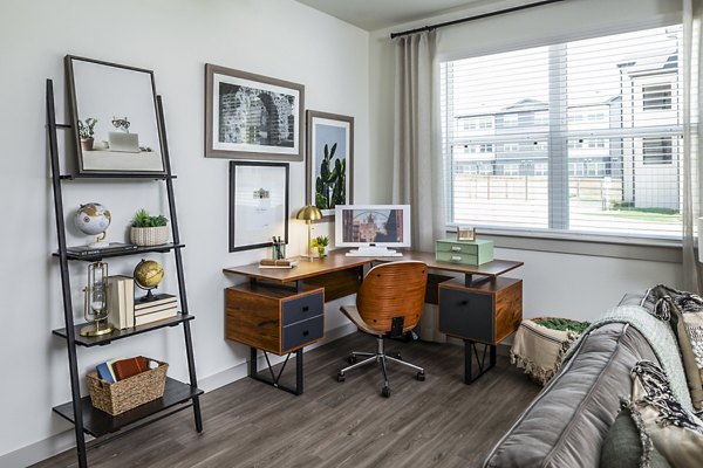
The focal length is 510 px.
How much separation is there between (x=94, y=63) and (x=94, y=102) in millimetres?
197

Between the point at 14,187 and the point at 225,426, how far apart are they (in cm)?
160

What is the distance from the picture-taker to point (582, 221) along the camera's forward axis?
143 inches

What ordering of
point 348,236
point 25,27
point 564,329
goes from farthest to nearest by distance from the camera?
point 348,236, point 564,329, point 25,27

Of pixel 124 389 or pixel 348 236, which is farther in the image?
pixel 348 236

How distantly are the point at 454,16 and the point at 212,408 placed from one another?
11.1ft

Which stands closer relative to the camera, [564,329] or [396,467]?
[396,467]

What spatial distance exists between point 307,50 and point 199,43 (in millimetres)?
1019

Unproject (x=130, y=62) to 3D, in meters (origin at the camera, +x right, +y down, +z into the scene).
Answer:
(-1.19, -0.93, 2.73)

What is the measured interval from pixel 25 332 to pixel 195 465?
1013 mm

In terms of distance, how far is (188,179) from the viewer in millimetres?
3076

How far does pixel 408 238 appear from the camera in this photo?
395 centimetres

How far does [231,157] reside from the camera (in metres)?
3.31

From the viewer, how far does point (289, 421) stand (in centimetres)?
284

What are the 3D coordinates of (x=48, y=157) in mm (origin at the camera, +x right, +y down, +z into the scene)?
(-1454, -368, 2428)

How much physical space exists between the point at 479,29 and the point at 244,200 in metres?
2.26

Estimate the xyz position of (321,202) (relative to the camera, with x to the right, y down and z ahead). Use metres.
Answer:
(-0.24, -0.25, 4.09)

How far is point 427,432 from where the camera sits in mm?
2709

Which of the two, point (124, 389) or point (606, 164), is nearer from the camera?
point (124, 389)

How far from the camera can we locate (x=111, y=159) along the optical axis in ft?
8.36

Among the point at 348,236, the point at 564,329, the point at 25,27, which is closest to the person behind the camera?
the point at 25,27

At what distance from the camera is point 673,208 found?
3.25 meters

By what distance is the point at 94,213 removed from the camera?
7.95 feet
